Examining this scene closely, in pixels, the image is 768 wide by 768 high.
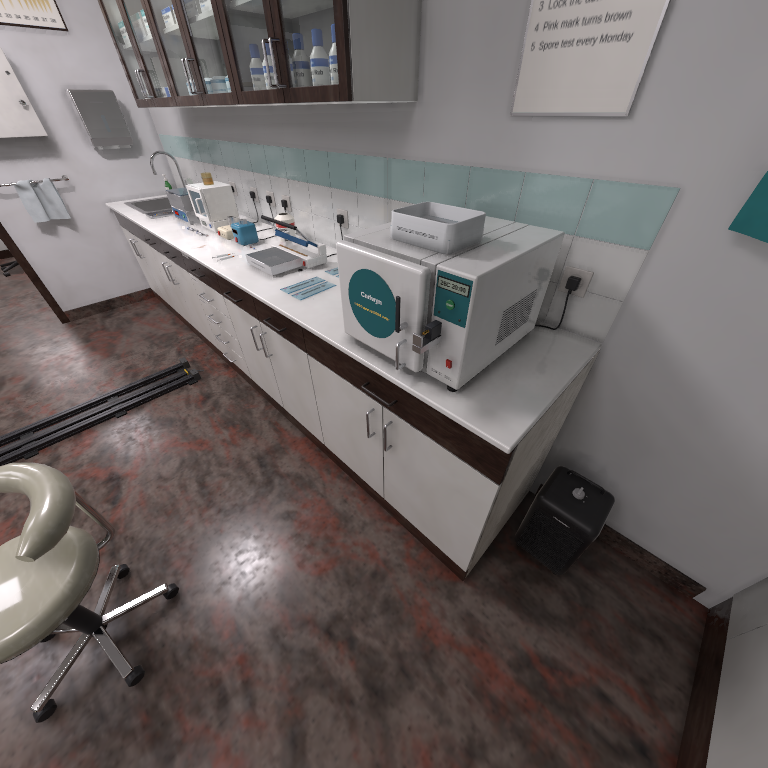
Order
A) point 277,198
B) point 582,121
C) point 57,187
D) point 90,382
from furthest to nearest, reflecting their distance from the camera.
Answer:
point 57,187
point 90,382
point 277,198
point 582,121

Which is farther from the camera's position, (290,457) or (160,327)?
(160,327)

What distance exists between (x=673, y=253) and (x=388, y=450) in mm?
1034

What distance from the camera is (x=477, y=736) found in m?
1.01

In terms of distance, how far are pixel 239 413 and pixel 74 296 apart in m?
2.30

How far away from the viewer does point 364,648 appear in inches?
46.21

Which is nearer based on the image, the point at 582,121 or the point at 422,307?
the point at 422,307

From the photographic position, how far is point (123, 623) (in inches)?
48.70

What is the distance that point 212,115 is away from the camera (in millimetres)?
2119

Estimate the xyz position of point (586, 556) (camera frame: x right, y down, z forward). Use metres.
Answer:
(0.872, 0.743, 1.408)

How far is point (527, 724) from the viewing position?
102.6 centimetres

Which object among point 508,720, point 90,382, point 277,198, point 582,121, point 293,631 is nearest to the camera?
point 582,121

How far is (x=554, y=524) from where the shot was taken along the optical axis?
119.6cm

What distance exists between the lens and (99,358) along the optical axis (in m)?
2.57

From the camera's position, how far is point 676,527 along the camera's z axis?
3.935ft

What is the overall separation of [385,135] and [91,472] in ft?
7.22

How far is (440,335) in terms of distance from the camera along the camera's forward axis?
32.74 inches

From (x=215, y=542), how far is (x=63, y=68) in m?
3.50

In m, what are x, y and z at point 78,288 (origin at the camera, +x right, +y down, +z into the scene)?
(-2.770, -0.866, 2.964)

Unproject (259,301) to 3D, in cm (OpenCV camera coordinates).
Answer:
(-56.2, -37.2, 147.5)

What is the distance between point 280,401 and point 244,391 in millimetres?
451

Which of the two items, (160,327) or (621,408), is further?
(160,327)

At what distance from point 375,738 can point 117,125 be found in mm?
4096
